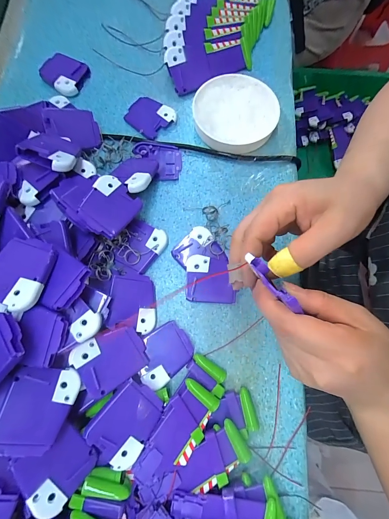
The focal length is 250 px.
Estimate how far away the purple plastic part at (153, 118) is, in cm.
33.6
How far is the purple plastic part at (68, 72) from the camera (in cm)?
35.1
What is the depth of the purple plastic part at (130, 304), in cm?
27.0
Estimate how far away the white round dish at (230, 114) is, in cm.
32.6
